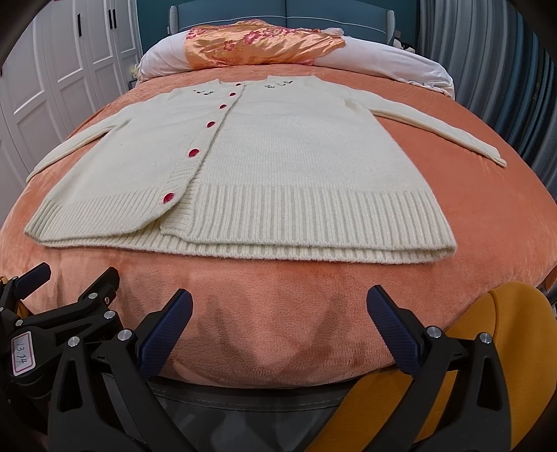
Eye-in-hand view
Along the viewing direction, how far away is the surface at (136,208)? Use a full sentence.

In this image, the depth of the surface at (136,208) is roughly 0.142 m.

Which sits further from the lens, the surface at (402,128) or the surface at (180,172)? Use a full sentence.

Given the surface at (180,172) and the surface at (402,128), the farther one from the lens is the surface at (402,128).

Compare the surface at (308,51) with the surface at (105,173): which one is closer to the camera? Use a full sentence.

In this photo, of the surface at (308,51) and the surface at (105,173), the one closer to the camera is the surface at (105,173).

The surface at (327,143) — depth? Use a full sentence.

The depth of the surface at (327,143) is 0.202 m.

What's the range from the camera to the surface at (332,277)? Use a full sentence.

Measured from the camera, the surface at (332,277) is 0.130 m away.

How far is the surface at (327,143) to the surface at (105,173)? Use a full sentence.

Going straight from the surface at (327,143) to the surface at (105,173) covers 0.256 m.

